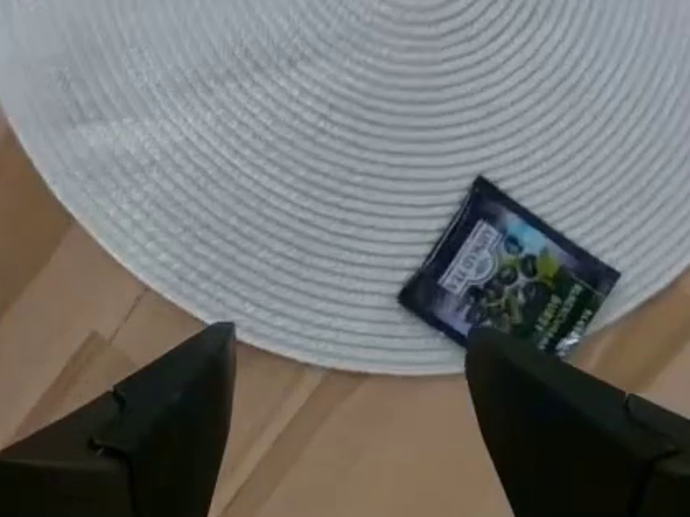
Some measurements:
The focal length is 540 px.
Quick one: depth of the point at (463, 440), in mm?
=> 235 millimetres.
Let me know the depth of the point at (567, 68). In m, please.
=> 0.242 metres.
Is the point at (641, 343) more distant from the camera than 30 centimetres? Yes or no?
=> No.
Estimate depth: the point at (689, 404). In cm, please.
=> 25.0 centimetres.
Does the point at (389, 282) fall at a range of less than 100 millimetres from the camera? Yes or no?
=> No.
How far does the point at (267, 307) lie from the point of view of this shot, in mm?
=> 222 millimetres.
